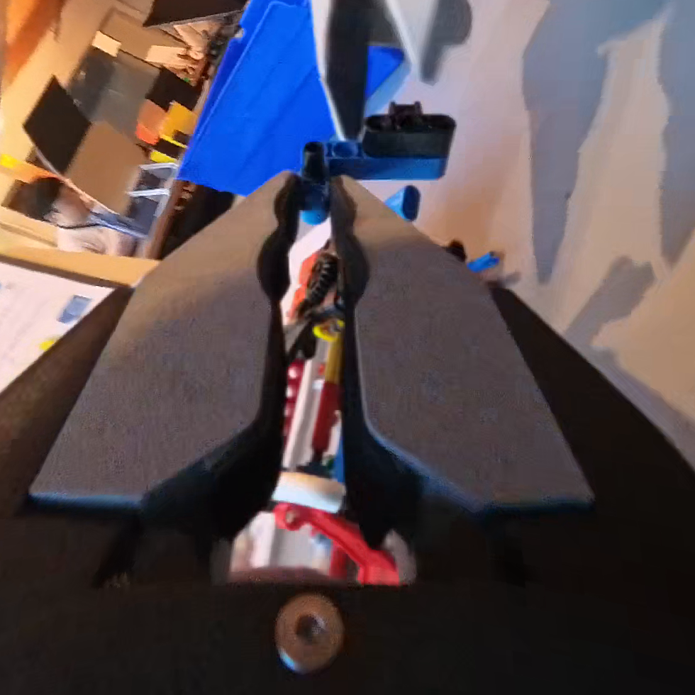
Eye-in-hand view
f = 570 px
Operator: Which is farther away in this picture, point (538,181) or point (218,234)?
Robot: Point (538,181).
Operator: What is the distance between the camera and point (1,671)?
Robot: About 0.052 meters.
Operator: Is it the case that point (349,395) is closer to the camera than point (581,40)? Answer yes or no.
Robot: Yes.
